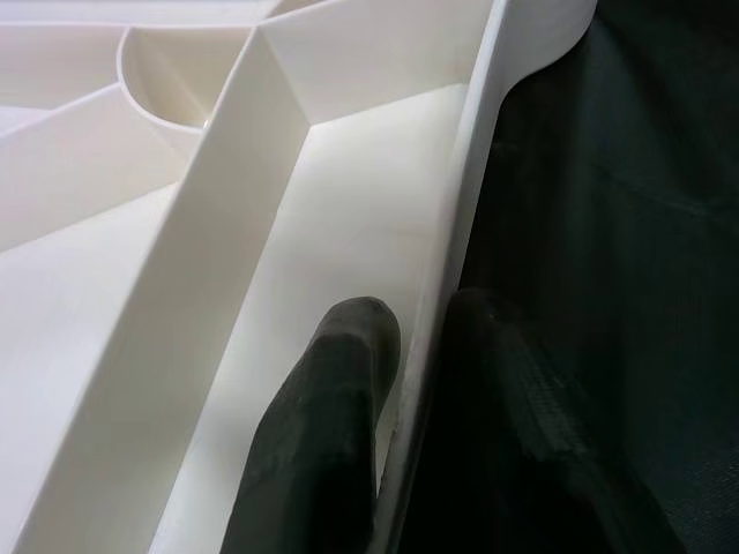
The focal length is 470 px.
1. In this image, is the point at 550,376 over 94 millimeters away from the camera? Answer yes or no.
no
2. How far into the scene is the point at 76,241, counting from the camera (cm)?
17.8 centimeters
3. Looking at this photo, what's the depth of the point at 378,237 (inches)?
5.4 inches
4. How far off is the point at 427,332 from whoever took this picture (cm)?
7.5 centimeters
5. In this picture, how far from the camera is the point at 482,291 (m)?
0.084 meters
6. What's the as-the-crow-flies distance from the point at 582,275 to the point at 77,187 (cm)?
17.2 centimeters
